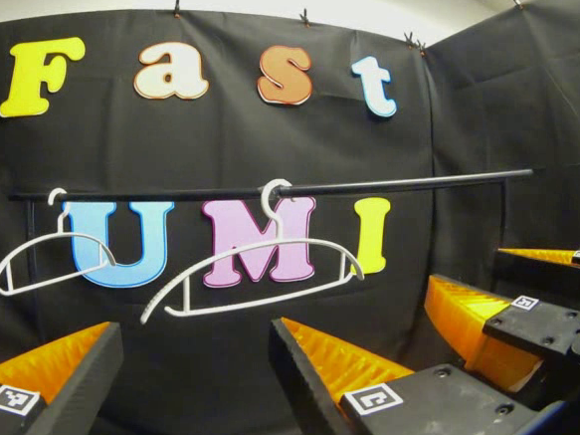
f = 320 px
> How far away from the viewer does pixel (307,151) sit (centimetres)? Tell me briefly.
About 103.2 cm.
> Could you estimate how far pixel (383,28) is from the camera (centimetres)? Answer in a sentence.
I'd say 126.7 cm.
> Tell me the distance from the viewpoint to pixel (192,96). [centimetres] Tell me briefly.
89.8 cm.
> Any idea how far pixel (203,239) is from pixel (307,151) (centimetres)? Tell me briefly.
Straight line: 46.4 cm.
